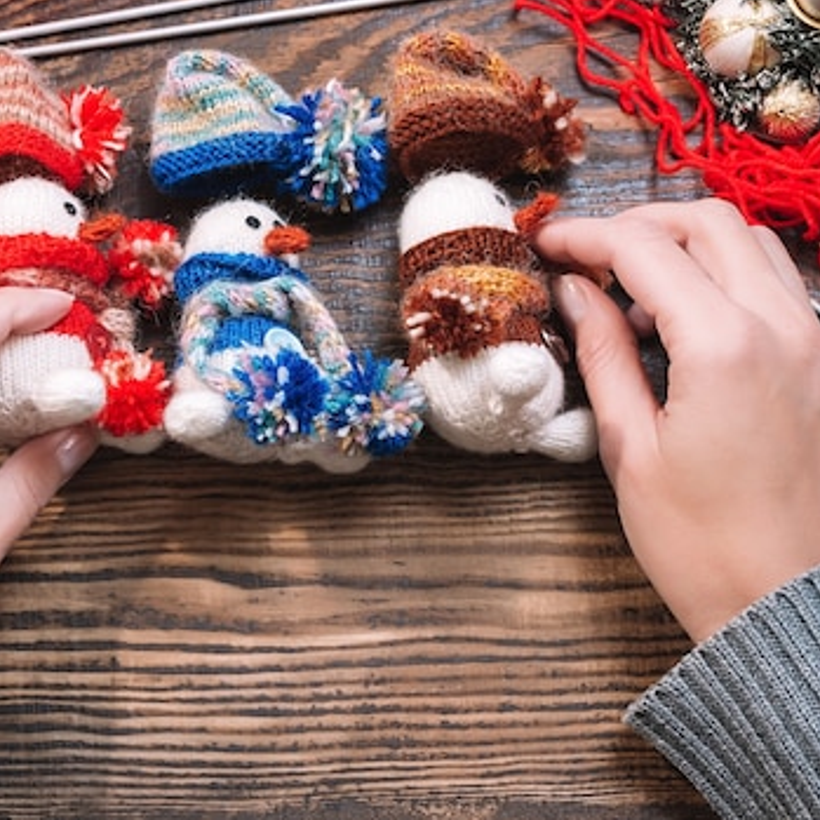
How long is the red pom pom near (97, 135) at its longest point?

39 mm

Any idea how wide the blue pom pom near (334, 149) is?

35 mm

